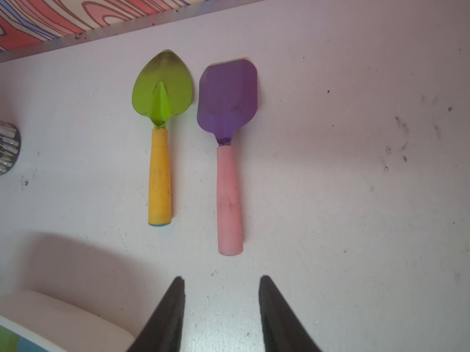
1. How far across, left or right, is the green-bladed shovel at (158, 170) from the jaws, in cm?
Left: 7.0 cm.
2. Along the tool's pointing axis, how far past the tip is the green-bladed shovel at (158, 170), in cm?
13.4 cm.
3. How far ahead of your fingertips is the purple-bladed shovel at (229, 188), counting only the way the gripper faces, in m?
0.107 m.
